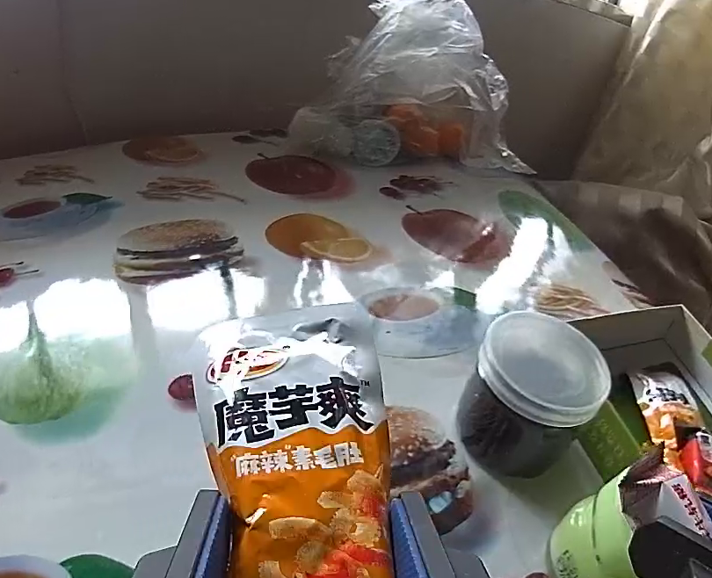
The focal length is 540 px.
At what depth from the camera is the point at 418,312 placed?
360 millimetres

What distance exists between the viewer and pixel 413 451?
0.27 metres

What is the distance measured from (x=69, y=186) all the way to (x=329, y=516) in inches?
17.06

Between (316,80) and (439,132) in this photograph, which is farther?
(316,80)

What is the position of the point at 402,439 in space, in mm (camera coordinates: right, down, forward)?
(25, 78, 275)

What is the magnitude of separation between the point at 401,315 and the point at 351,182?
188 millimetres

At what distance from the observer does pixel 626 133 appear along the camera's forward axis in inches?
28.24

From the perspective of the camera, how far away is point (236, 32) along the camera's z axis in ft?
1.74

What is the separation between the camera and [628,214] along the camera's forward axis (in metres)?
0.66

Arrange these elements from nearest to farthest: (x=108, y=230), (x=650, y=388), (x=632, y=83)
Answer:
(x=650, y=388) < (x=108, y=230) < (x=632, y=83)

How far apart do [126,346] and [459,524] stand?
208 millimetres

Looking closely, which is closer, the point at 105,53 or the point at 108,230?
the point at 108,230

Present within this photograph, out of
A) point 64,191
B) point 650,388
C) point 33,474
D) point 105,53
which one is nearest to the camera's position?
point 33,474

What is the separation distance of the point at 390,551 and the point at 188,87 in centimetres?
55.1

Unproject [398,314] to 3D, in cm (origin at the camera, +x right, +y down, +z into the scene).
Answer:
(2.8, 1.6, 35.5)

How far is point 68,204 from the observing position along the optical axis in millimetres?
409

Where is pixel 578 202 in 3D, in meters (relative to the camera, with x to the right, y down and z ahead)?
(0.311, -0.128, 0.707)

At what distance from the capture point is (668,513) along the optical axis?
123 millimetres

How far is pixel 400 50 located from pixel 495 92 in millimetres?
98

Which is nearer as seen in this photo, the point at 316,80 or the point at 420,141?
the point at 420,141

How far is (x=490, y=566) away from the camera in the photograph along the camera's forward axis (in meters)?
0.22

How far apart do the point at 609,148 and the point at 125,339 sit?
2.353ft

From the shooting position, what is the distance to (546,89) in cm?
71.2
